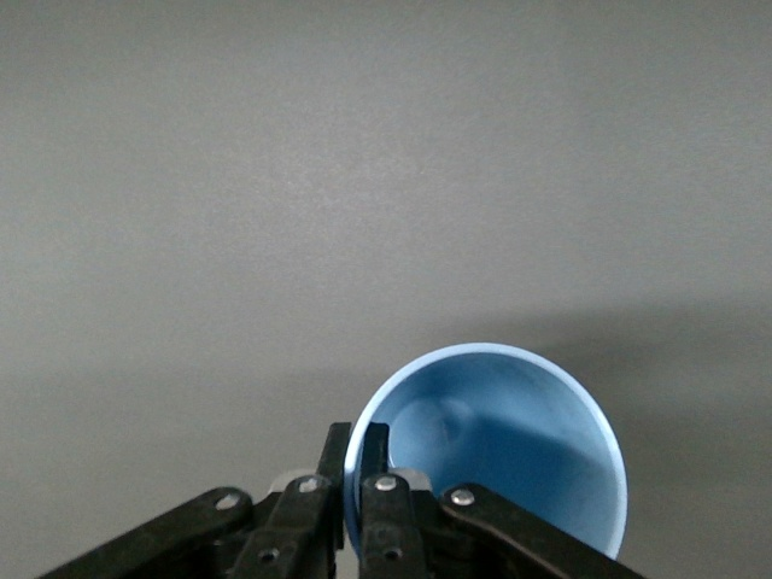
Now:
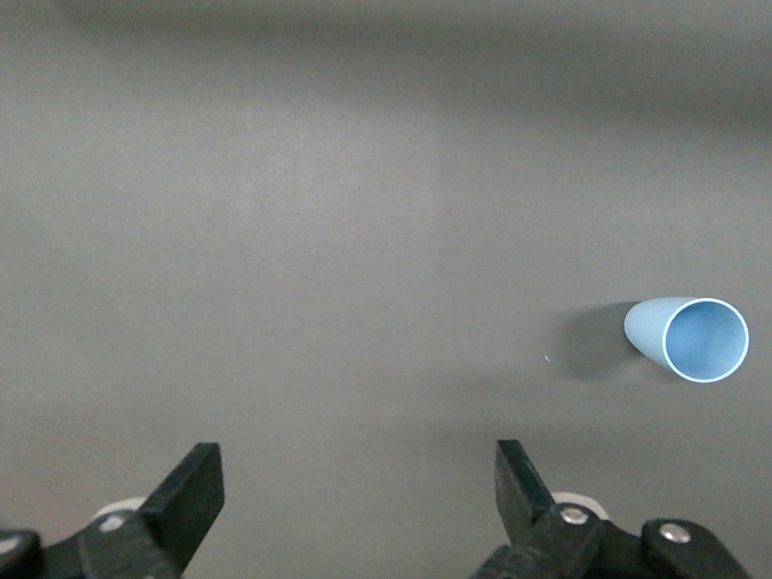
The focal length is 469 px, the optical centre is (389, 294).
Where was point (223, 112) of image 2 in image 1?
[121, 74]
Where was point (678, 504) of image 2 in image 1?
out of view
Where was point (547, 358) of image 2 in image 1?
out of view
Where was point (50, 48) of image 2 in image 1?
out of view
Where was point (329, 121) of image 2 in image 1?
[320, 42]
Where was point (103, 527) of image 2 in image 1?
on the gripper
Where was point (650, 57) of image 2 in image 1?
out of view
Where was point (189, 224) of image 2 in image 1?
[99, 297]
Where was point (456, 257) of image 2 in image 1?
[641, 284]
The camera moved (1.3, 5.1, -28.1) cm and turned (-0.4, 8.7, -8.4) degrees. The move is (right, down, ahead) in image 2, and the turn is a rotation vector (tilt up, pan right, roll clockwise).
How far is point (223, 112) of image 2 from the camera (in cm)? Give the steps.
In image 1: (121, 74)
Lens distortion: small
Corrected for the turn = (121, 74) rotated by (0.4, -8.7, 8.4) degrees = (57, 1)
Disparity in x = 57 − 223 = -166 px
Pixels from centre = 57 − 389 = -332 px
Depth = (focal length × move right − pixels from centre × move ahead) ÷ disparity = (469 × 1.3 − (-332) × (-28.1)) ÷ (-166) = (609.7 − 9329.2) ÷ (-166) = -8719.5 ÷ (-166) = 52.5 cm
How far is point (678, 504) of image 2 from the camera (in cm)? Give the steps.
In image 1: out of view, so can't triangulate
Depth by eye ≈ 54.2 cm
